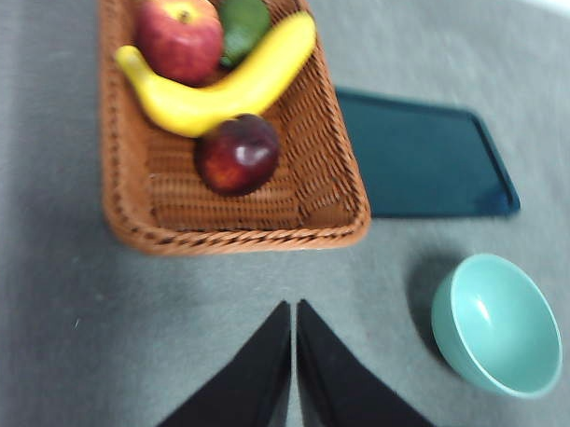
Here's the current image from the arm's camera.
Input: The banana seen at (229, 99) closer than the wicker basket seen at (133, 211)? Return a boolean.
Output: false
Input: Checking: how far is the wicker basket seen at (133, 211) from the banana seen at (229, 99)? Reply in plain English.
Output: The wicker basket seen at (133, 211) and the banana seen at (229, 99) sit about 13.2 cm from each other.
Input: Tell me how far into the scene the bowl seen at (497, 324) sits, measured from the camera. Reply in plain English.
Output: In this image, the depth of the bowl seen at (497, 324) is roughly 41.6 cm.
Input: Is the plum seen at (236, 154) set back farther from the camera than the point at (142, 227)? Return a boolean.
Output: true
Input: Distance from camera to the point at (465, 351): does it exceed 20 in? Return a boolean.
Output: false
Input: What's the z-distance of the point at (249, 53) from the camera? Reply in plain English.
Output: Measured from the camera, the point at (249, 53) is 39.1 cm away.
